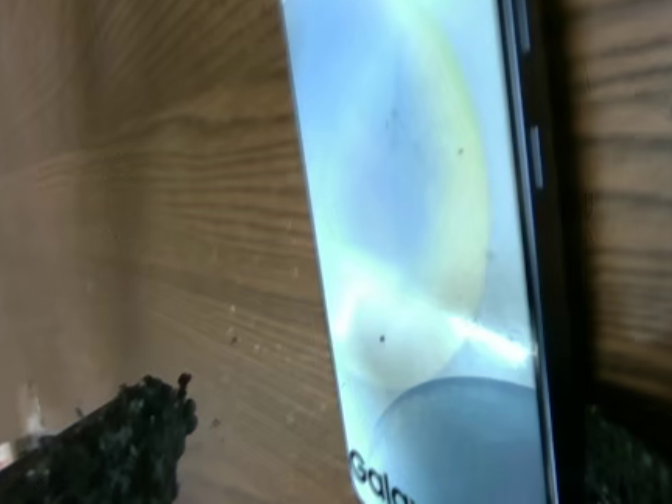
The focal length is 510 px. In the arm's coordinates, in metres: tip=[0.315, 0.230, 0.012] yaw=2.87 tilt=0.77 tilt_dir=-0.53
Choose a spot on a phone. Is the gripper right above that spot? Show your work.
Phone: pixel (419, 69)
Spot straight below the gripper: (427, 377)
Gap right in the image ≈ -0.004 m
Gap up in the image ≈ 0.061 m
Image right, in the arm's axes = (cos(yaw), sin(yaw)) = (cos(2.87), sin(2.87)) = (-0.963, 0.268)
Image up, in the arm's axes = (-sin(yaw), cos(yaw)) = (-0.268, -0.963)
Move = gap right × image right + gap up × image up = -0.004 × (-0.963, 0.268) + 0.061 × (-0.268, -0.963) = (-0.012, -0.060) m
New position = tip + move = (0.315, 0.230) + (-0.012, -0.060) = (0.303, 0.170) m
Distance to move = √((-0.012)² + (-0.060)²) = 0.061 m
Lined up (within 0.02 m)? 0.061 ≥ 0.02, so no
